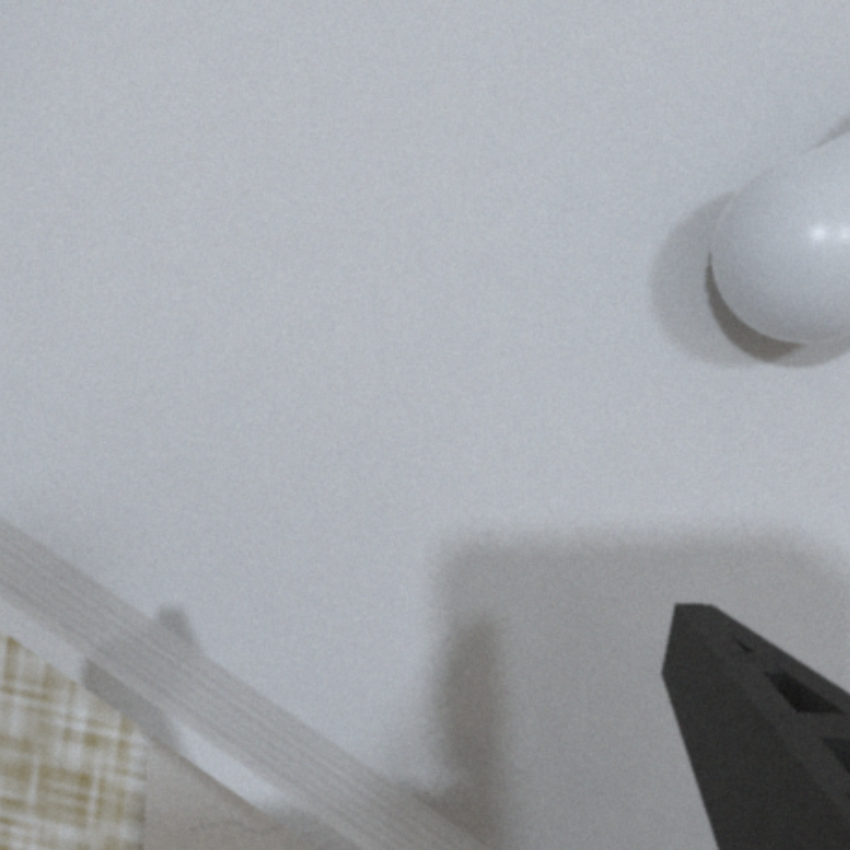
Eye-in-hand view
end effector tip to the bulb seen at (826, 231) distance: 7.8 cm
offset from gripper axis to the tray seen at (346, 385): 0.3 cm to the right and 0.4 cm up
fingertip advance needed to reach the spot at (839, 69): 6.4 cm
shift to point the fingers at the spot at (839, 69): 7.2 cm to the right and 5.1 cm up
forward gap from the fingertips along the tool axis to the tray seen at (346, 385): 5.9 cm
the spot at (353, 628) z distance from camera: 16.5 cm
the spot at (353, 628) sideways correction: 0.4 cm to the right
